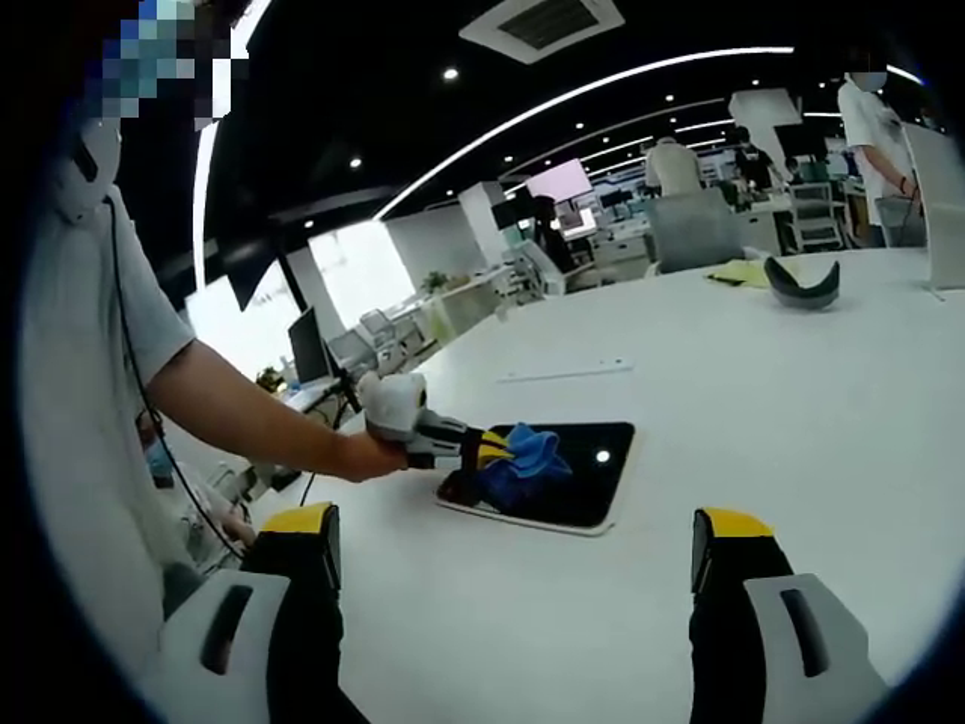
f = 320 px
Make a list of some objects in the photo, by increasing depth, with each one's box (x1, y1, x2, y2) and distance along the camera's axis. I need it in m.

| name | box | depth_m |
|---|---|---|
| yellow cloth | [707, 259, 798, 290] | 0.646 |
| black computer monitor | [288, 308, 335, 383] | 0.913 |
| gray office chair | [645, 187, 749, 276] | 1.270 |
| gray office chair | [327, 329, 378, 380] | 3.389 |
| black computer monitor | [492, 201, 519, 229] | 3.753 |
| gray office chair | [359, 309, 397, 350] | 3.973 |
| green potted plant | [421, 272, 449, 294] | 4.435 |
| black computer monitor | [600, 190, 632, 208] | 5.084 |

